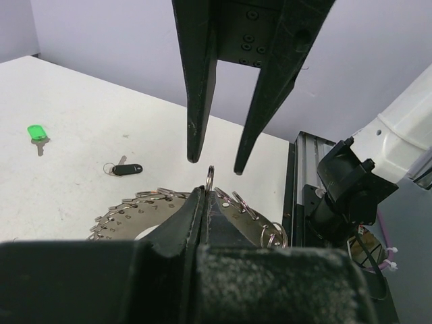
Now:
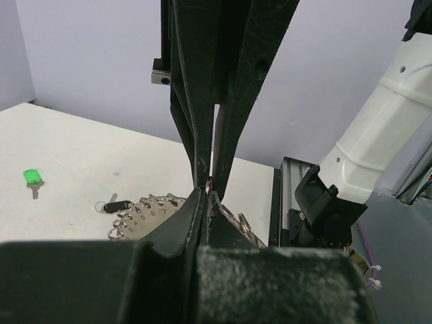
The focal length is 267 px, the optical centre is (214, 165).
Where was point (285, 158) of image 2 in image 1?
[300, 132]
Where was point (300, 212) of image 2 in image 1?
[317, 188]
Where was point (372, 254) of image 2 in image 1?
[389, 236]
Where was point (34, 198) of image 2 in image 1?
[39, 154]
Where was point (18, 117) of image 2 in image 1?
[21, 70]
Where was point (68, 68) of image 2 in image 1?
[75, 20]
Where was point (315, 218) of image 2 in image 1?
[342, 193]
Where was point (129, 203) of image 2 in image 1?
[139, 167]
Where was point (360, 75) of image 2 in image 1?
[394, 46]
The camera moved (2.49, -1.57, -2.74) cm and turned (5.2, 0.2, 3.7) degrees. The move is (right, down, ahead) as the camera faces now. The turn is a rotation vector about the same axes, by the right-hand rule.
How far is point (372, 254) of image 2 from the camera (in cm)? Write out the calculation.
Same point in image 1: (389, 236)
Lens distortion: small
Without the rotation = (389, 236) rotated by (-5.2, -0.2, -3.7) degrees = (397, 251)
Disparity in x = 397 - 372 = 25 px
Pixels from centre = 397 - 214 = 183 px
Depth = (focal length × move right - pixels from centre × move ahead) / disparity = (267 × 2.49 - 183 × (-2.74)) / 25 = (664.83 - (-501.42)) / 25 = 1166.25 / 25 = 46.6 cm
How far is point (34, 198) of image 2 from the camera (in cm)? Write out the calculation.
Same point in image 1: (39, 154)
Lens distortion: small
Without the rotation = (39, 154) rotated by (-5.2, -0.2, -3.7) degrees = (38, 190)
Disparity in y = 190 - 198 = -8 px, too small to triangulate
Estimated depth ≈ 44.6 cm
